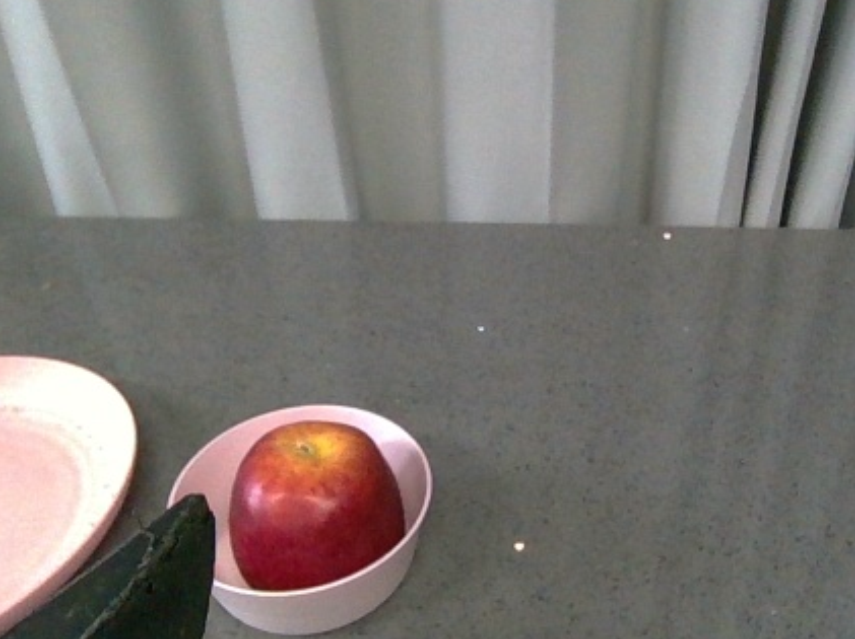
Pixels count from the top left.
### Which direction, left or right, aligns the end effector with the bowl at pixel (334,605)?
left

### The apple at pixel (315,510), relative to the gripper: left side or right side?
left

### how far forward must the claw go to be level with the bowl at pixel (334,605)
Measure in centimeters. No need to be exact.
approx. 17 cm

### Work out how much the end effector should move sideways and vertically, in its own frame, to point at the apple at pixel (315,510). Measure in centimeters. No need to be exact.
8 cm left, then 16 cm down

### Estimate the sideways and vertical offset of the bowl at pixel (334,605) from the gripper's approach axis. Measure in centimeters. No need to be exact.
7 cm left, then 21 cm down

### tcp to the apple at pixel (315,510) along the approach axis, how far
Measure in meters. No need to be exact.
approx. 0.18 m

